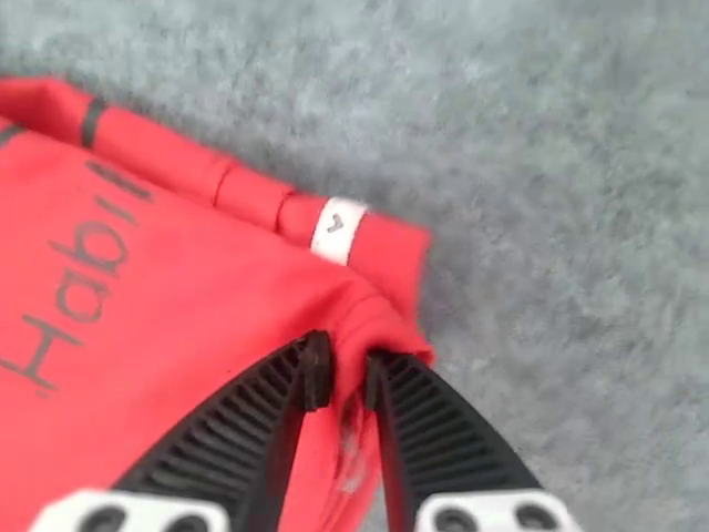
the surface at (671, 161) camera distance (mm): 144
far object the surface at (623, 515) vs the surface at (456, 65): surface at (623, 515)
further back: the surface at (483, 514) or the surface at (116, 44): surface at (116, 44)
